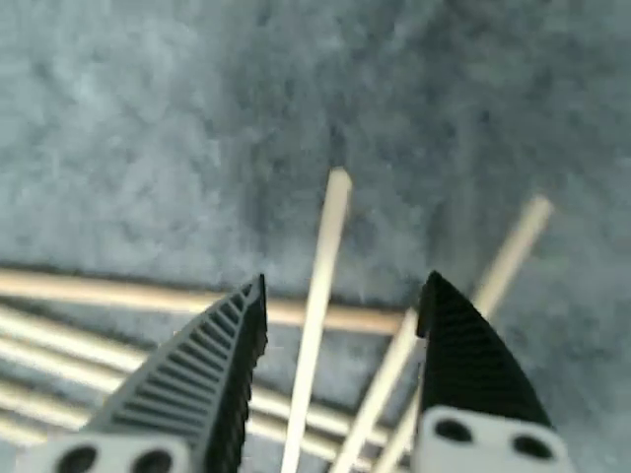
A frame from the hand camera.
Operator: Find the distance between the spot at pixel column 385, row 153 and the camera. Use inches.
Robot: Roughly 4.7in.
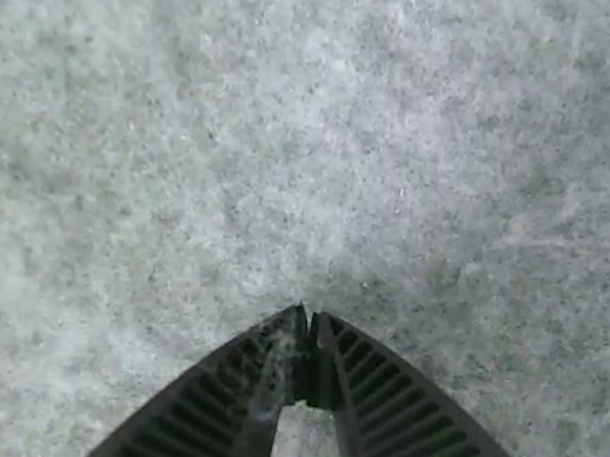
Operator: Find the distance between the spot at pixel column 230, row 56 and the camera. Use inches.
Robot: Roughly 5.9in.
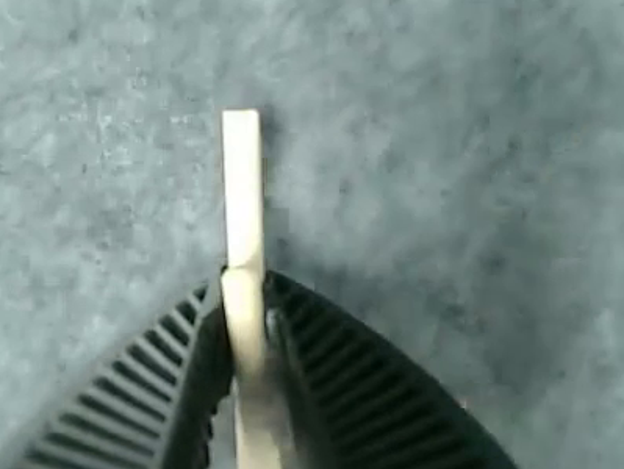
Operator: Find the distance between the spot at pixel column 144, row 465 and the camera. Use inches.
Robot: Roughly 3.4in.
